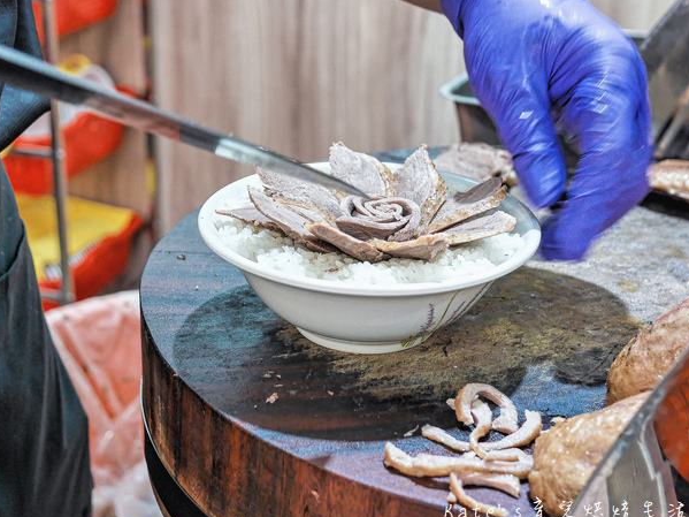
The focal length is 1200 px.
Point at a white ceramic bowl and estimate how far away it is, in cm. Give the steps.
Position in the image: (366, 303)
Edge pixels: (205, 241), (522, 264)
Span in the image = sqrt((522 - 205)^2 + (264 - 241)^2) = 318 px
Actual span ≈ 16.5 cm
Depth = focal length * actual span / span in the image = 1200 * 16.5 / 318 = 62.3 cm
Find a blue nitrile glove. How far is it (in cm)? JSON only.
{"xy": [550, 80], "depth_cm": 75.9}
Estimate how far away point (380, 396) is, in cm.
62.3
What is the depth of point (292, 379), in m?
0.636
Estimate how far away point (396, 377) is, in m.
0.639
